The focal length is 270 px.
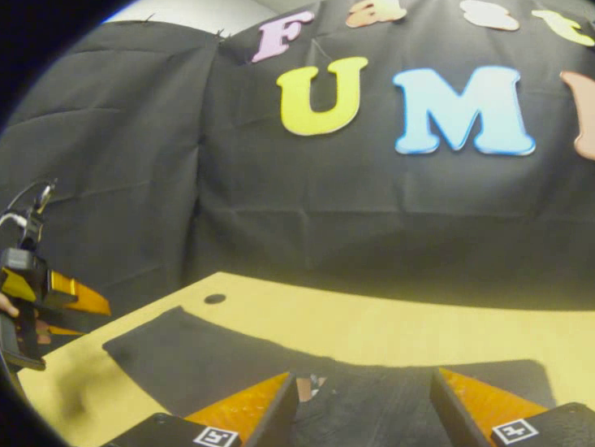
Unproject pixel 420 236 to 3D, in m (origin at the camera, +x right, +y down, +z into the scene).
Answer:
(0.283, 0.025, 0.576)

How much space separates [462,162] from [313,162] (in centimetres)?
36.6

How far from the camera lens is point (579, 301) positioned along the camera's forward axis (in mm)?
351

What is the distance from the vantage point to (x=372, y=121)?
58.9 centimetres

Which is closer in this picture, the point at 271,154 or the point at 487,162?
the point at 487,162

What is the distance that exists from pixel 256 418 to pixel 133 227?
971 mm

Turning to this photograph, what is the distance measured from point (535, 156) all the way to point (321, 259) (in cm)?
62.3

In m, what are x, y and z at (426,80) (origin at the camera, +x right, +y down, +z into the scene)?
(0.266, -0.400, 0.497)

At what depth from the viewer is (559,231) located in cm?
39.0

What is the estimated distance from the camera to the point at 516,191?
437mm

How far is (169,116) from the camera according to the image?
2.766ft

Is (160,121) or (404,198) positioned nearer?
(404,198)

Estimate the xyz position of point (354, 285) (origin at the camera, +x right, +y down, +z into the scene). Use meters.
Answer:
(0.152, 0.188, 0.691)

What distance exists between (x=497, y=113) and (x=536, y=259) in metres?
0.396

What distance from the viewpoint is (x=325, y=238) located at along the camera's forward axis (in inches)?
28.02

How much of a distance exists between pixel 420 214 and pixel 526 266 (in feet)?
0.976

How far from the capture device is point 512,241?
0.460m

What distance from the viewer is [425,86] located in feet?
1.645

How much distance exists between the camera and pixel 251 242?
85.8 cm

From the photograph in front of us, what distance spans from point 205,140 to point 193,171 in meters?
0.143

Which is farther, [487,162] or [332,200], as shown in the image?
[332,200]
